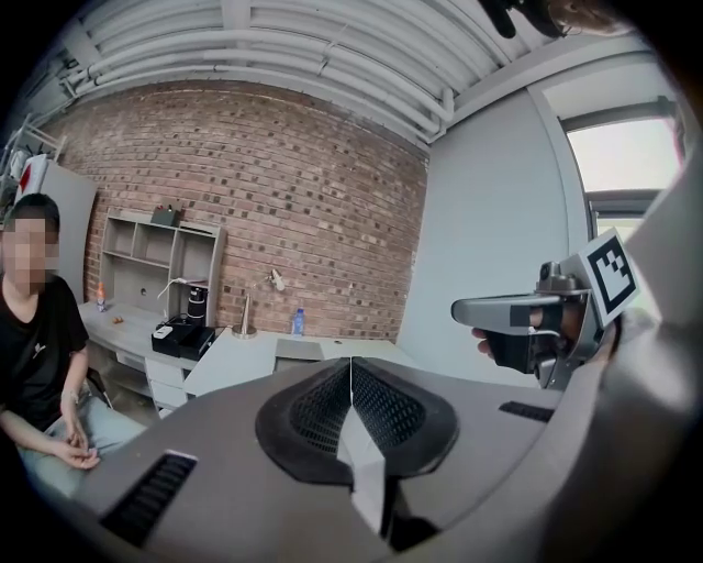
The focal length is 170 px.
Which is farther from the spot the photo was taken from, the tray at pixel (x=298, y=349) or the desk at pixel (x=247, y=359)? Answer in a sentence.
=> Seen from the camera, of the tray at pixel (x=298, y=349) and the desk at pixel (x=247, y=359) the further one is the tray.
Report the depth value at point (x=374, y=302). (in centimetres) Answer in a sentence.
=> The depth of point (x=374, y=302) is 126.5 centimeters.
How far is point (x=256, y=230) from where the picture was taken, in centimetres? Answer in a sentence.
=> Point (x=256, y=230) appears at a camera distance of 90.9 centimeters.
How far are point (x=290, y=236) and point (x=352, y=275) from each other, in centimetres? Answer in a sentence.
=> The direct distance between point (x=290, y=236) and point (x=352, y=275) works out to 49.0 centimeters.
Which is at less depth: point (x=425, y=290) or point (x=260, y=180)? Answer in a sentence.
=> Of point (x=425, y=290) and point (x=260, y=180), nearest the camera position is point (x=260, y=180).
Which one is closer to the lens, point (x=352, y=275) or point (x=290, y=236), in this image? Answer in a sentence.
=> The nearer to the camera, of point (x=352, y=275) and point (x=290, y=236), is point (x=290, y=236).
